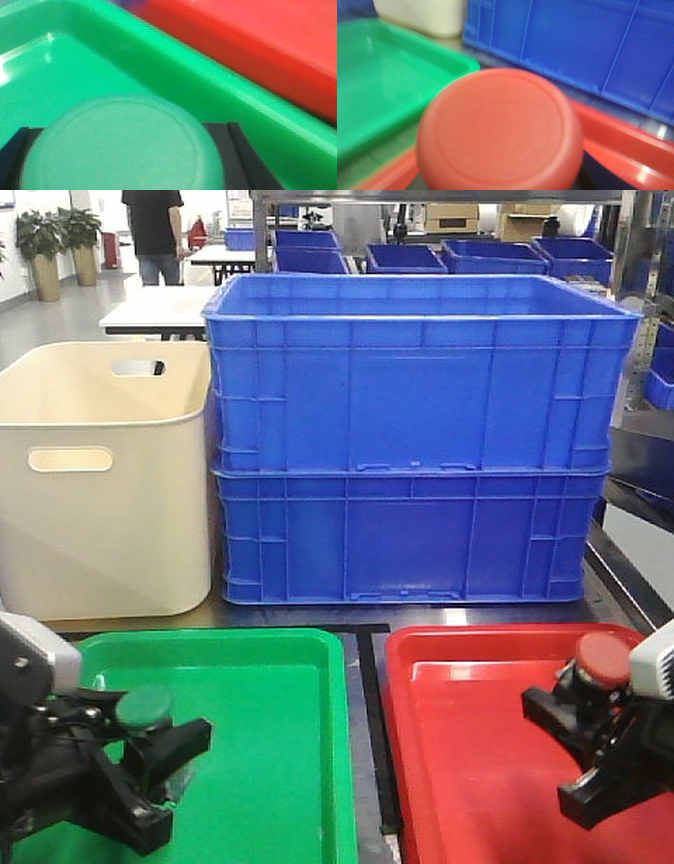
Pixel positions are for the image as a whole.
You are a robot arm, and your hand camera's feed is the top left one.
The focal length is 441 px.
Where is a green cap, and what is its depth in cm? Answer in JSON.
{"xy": [122, 185], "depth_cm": 7.4}
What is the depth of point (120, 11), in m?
0.300
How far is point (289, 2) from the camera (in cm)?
36.3
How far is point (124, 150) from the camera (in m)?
0.080
